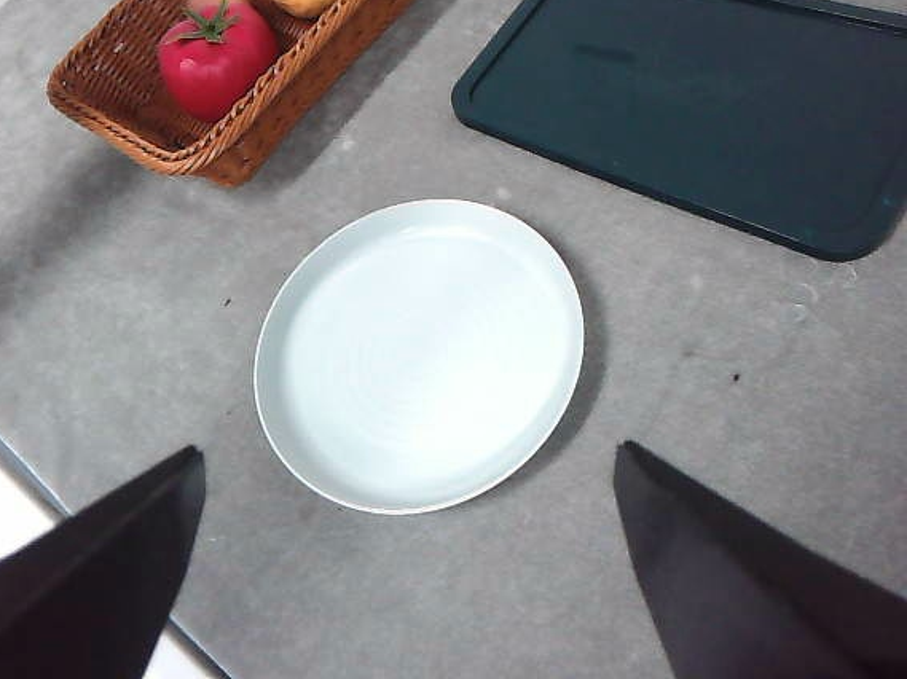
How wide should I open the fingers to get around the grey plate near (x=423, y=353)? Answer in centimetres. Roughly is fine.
18 cm
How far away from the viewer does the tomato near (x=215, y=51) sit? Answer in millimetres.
476 mm
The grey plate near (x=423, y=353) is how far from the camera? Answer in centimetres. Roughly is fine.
40 cm
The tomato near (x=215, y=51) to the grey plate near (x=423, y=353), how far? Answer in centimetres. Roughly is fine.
25 cm
